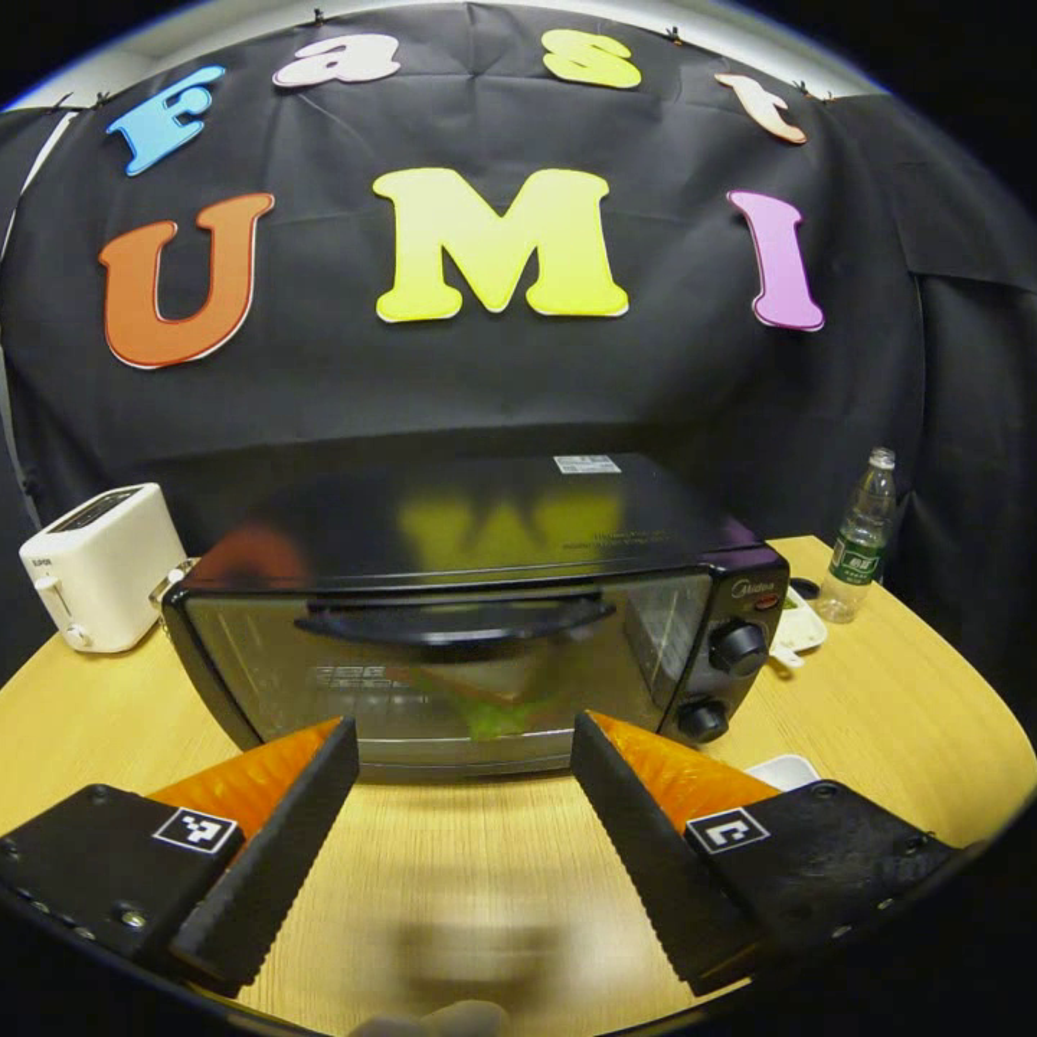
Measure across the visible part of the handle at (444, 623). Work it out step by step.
Actual size ≈ 13.3 cm
Endpoints: (306, 630), (605, 617)
Size in pixels = √((605 - 306)² + (630 - 617)²) = 299 px
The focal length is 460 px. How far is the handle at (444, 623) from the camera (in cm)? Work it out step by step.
Depth = focal length · actual size / size in pixels = 460 · 13.3 / 299 = 20.5 cm
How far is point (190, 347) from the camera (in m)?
0.477
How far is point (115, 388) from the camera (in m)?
0.481
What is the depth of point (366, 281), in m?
0.469
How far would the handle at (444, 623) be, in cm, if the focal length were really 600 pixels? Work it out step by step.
Depth = focal length · actual size / size in pixels = 600 · 13.3 / 299 = 26.7 cm
